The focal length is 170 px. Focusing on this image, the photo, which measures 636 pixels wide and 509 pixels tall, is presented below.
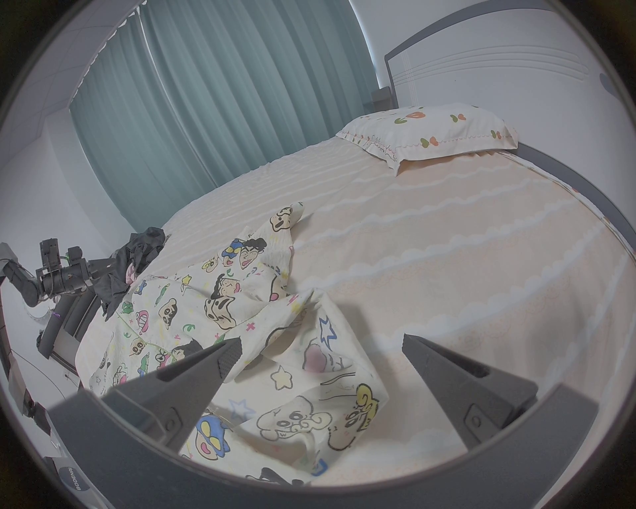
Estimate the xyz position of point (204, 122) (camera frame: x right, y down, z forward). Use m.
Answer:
(-0.969, -1.130, 1.065)

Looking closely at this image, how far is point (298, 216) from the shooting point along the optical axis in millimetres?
266

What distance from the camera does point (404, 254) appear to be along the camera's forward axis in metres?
0.171

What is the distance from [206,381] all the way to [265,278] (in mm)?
120

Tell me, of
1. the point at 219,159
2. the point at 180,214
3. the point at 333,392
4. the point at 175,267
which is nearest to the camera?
the point at 333,392

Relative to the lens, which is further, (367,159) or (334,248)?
(367,159)

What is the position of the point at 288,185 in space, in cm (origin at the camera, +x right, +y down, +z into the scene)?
(-8.9, -20.7, 48.5)

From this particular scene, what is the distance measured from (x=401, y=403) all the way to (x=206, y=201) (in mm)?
1193

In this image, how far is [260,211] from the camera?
1.328 feet

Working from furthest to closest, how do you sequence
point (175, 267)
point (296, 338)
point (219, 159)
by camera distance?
point (219, 159) > point (175, 267) > point (296, 338)

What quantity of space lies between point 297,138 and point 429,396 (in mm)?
1597

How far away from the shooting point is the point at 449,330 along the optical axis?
0.342 ft

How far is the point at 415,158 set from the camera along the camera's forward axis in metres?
0.289

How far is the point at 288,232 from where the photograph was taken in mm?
249

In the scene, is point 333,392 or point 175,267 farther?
point 175,267

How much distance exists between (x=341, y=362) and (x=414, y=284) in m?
0.093

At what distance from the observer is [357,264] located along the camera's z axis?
0.604ft

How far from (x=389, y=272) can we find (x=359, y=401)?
4.56 inches

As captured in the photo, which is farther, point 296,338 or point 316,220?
point 316,220

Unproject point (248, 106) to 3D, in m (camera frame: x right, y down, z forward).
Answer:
(-0.550, -1.181, 1.034)

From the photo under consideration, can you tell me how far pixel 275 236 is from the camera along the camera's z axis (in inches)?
9.66

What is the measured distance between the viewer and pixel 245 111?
1.058 metres

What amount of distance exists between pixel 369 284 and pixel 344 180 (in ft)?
0.964
